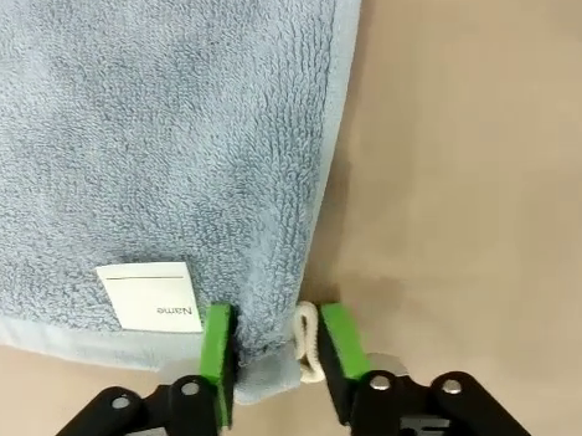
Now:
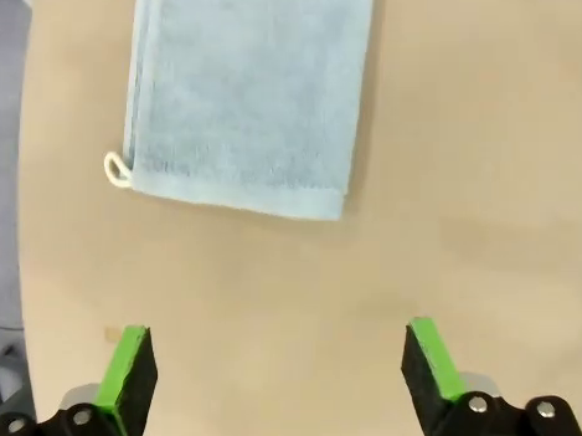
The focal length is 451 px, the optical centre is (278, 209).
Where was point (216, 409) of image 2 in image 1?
out of view
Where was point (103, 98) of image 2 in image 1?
out of view
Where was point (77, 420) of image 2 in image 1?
on the gripper
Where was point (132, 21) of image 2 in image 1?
out of view
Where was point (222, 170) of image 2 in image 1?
out of view
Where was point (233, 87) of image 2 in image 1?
out of view
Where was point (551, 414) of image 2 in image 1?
on the gripper
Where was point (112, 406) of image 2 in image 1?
on the gripper
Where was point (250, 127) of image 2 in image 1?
out of view
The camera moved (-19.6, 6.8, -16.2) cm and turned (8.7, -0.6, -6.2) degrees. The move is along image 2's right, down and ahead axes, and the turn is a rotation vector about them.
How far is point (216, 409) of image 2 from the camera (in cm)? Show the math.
In image 1: out of view, so can't triangulate
Depth by eye: about 37.4 cm
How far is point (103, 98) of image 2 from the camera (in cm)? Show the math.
In image 1: out of view, so can't triangulate
Depth by eye: about 32.9 cm
